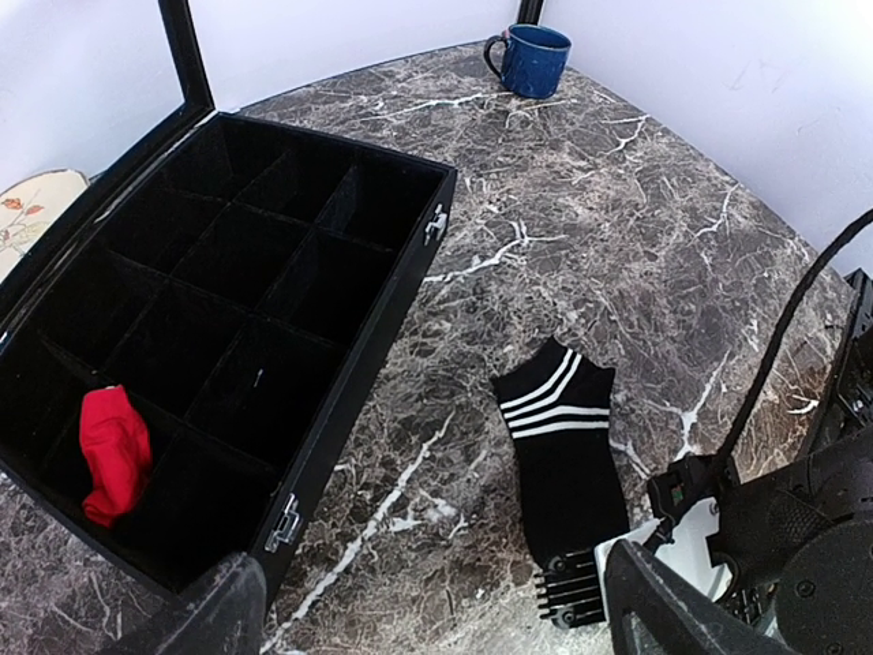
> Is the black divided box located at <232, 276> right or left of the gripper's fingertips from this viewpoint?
left
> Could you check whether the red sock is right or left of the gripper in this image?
left
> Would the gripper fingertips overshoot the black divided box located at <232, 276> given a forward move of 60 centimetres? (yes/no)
Yes.
